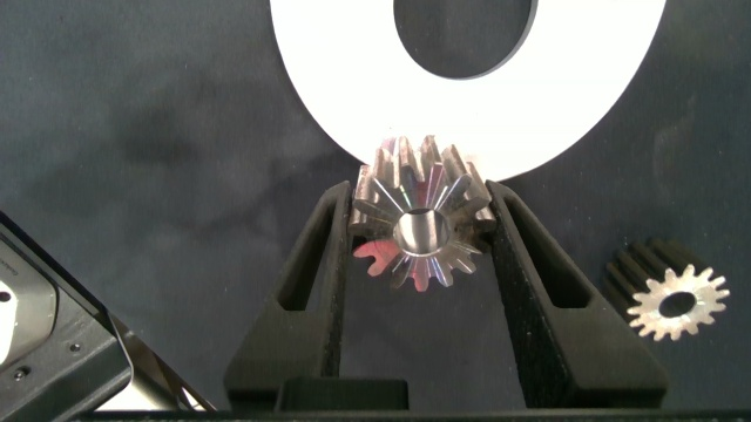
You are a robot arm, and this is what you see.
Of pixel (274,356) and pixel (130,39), pixel (274,356) is higher.
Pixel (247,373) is 4.4 in above the table.
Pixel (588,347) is 4.1 in above the table.
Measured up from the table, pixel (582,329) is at 4.0 in.
